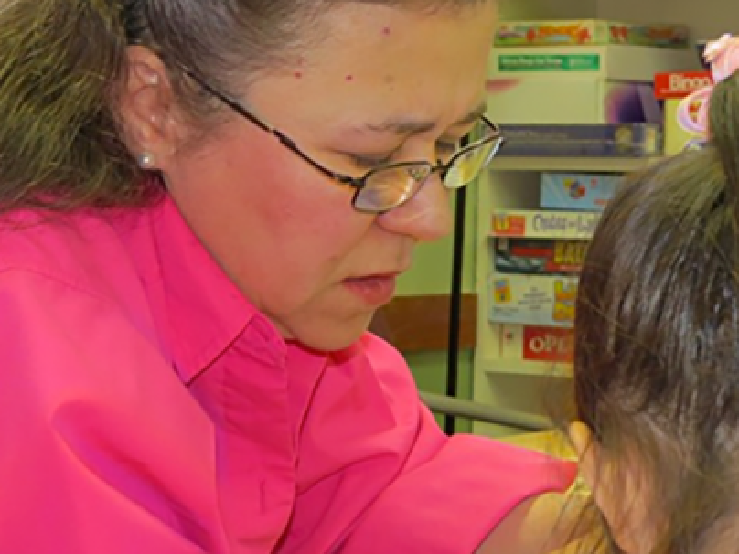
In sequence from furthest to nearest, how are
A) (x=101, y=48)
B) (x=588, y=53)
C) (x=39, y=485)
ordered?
(x=588, y=53) > (x=101, y=48) > (x=39, y=485)

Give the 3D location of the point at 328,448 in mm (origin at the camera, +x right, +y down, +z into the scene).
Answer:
(-33, 137, 1319)

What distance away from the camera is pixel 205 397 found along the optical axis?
3.89ft

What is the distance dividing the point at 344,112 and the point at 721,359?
15.7 inches

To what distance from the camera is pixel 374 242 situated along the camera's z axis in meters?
1.18

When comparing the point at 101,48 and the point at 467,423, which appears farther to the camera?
the point at 467,423

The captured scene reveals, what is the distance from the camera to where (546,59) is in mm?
2712

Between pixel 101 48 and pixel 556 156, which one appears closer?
pixel 101 48

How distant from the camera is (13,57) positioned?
115 cm

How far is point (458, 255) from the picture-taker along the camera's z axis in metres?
2.77

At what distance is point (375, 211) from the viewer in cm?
115

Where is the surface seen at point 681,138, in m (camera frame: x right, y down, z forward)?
(0.49, -0.22, 2.56)

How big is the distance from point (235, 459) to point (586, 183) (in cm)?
166

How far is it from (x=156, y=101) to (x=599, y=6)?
197cm

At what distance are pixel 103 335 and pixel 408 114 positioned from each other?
0.87 ft

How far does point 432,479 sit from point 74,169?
0.40 m

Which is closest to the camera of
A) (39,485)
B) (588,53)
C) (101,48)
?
(39,485)

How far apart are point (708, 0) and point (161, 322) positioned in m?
1.93

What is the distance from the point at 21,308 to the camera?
3.18ft

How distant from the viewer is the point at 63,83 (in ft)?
3.73

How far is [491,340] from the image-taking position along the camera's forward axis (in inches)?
113

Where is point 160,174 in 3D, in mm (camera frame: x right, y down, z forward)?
(-150, -74, 1185)

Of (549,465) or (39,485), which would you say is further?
(549,465)
